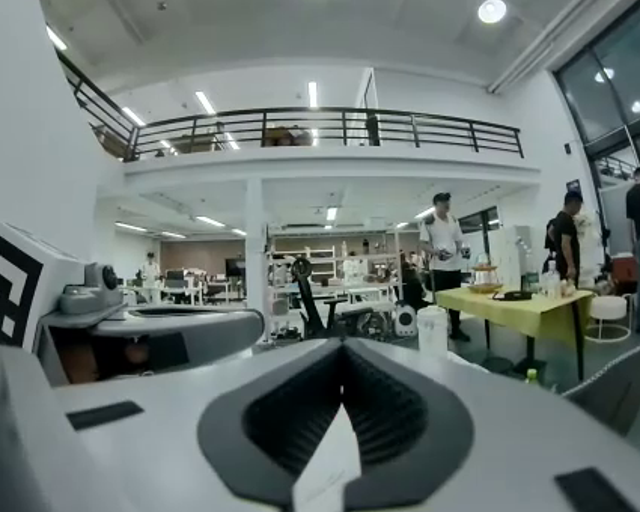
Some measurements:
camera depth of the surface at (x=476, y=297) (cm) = 163
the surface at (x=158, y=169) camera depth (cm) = 324
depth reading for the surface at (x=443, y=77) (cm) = 369
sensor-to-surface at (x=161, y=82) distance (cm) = 349
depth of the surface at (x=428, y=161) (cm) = 332
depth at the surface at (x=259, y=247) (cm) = 325
